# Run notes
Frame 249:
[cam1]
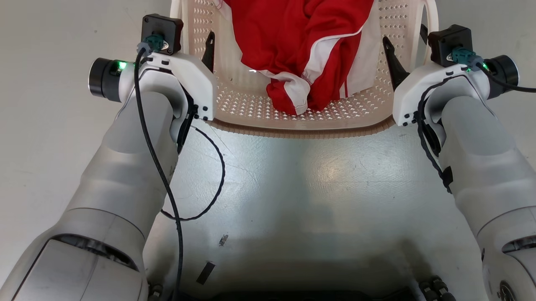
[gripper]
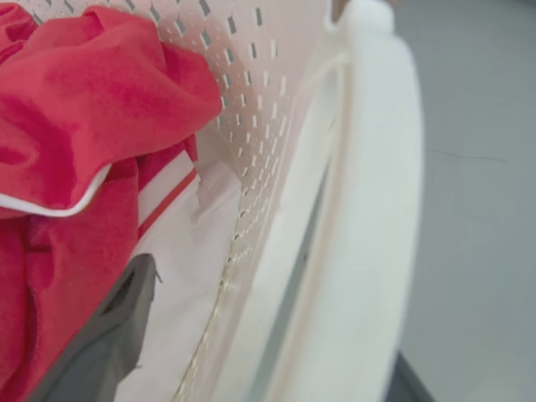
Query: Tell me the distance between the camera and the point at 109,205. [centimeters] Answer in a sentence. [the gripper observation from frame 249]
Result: That's 12.5 centimetres.
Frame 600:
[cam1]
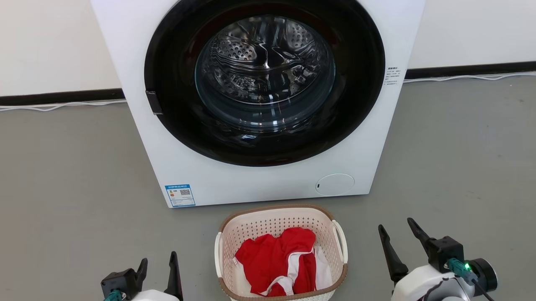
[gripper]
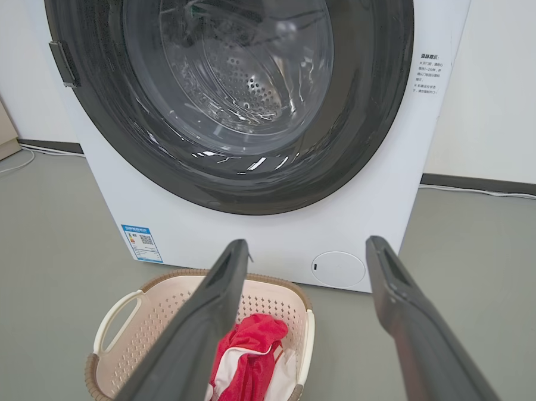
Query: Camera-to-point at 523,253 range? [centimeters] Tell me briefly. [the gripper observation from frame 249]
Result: Maybe 21.3 centimetres.
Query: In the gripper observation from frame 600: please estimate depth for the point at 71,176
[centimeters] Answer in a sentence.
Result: That's 115.1 centimetres.
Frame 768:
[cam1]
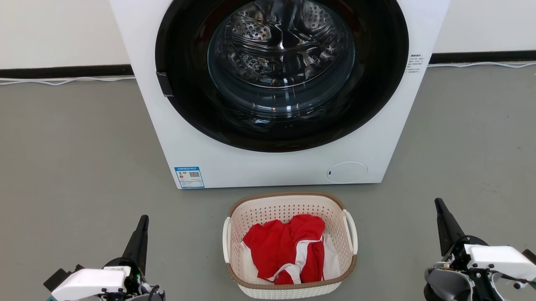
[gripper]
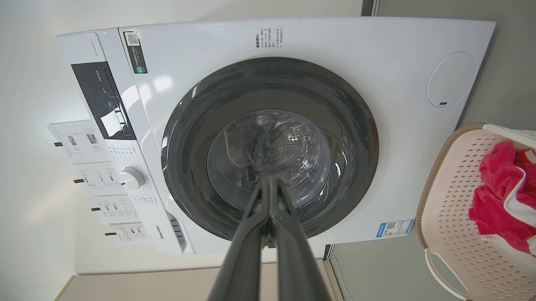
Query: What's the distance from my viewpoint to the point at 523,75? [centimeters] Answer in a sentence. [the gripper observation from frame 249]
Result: That's 22.8 centimetres.
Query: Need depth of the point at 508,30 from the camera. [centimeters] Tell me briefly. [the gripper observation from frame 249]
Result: 23.1 centimetres from the camera.
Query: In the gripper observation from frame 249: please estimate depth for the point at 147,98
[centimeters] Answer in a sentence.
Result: It's roughly 12.3 centimetres from the lens.
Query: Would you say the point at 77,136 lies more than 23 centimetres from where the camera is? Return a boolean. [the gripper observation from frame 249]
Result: false
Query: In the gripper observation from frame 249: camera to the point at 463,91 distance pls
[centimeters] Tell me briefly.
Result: Looks like 22.7 centimetres.
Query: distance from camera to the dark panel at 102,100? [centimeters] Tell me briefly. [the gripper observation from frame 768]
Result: 39.7 centimetres, roughly.
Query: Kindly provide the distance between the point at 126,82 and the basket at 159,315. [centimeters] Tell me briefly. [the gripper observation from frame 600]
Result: Looks like 39.3 centimetres.
